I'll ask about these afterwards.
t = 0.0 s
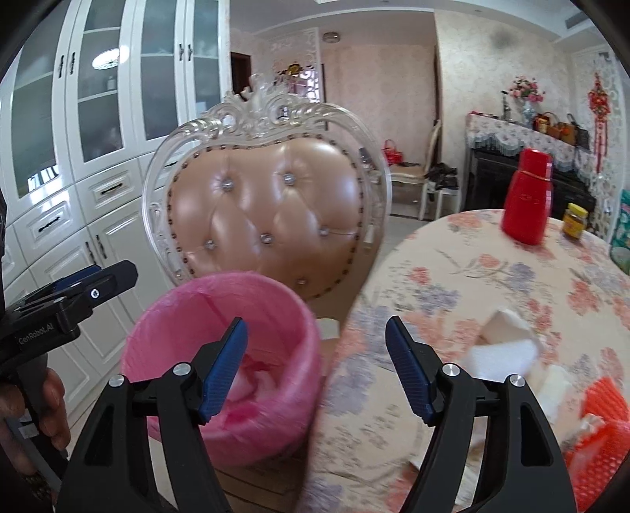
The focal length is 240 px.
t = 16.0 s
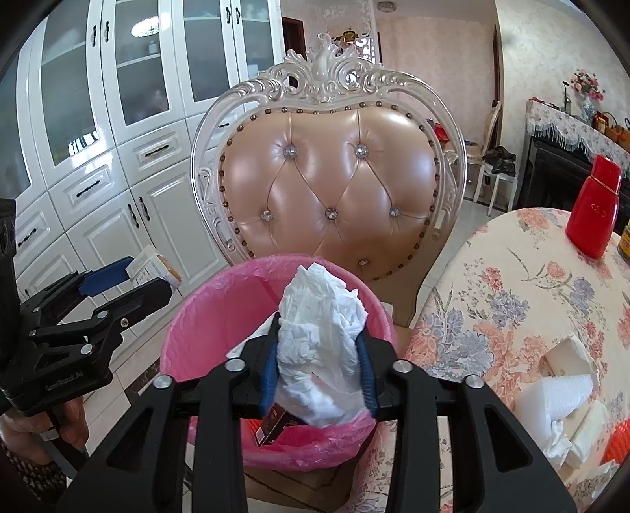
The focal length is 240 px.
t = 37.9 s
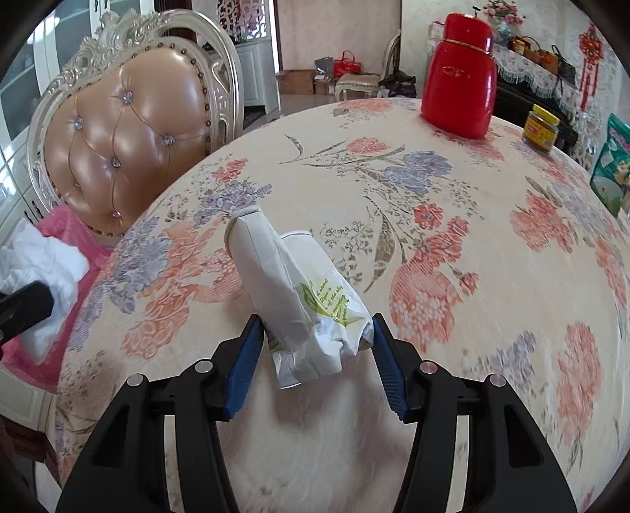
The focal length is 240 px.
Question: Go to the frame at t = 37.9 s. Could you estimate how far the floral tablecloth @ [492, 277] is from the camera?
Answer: 6.2 inches

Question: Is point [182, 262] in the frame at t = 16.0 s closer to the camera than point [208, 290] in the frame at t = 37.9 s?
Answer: Nope

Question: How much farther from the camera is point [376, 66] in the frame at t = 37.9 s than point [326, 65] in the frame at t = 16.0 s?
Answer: 89.0 inches

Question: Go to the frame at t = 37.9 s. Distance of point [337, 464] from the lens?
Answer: 3.6 inches

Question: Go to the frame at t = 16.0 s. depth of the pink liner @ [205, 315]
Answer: 10.9 inches

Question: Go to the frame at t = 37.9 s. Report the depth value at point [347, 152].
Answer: 10.6 inches

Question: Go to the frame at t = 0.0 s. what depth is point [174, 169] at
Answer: 16.7 inches

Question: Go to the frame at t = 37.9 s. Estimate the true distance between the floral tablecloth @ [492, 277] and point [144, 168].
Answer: 20.8 inches

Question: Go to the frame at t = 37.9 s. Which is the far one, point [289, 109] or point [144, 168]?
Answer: Point [289, 109]

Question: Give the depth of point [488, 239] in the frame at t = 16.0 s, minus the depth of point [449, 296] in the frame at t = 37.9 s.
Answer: 8.4 inches

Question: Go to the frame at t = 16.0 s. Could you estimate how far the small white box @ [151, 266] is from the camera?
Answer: 5.7 inches

